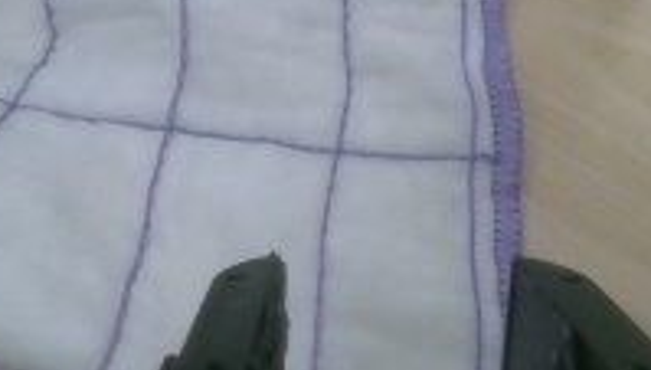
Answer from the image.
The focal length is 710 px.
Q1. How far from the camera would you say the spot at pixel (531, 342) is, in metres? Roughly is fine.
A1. About 0.09 m.

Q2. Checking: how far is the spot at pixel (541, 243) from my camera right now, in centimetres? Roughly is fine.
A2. About 16 cm.

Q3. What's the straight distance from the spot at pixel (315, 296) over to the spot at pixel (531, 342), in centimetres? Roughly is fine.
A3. About 7 cm.

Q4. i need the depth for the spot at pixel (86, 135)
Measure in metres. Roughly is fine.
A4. About 0.19 m.

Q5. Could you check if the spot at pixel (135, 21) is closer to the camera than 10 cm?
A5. No.

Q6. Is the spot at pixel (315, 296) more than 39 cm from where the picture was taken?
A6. No.

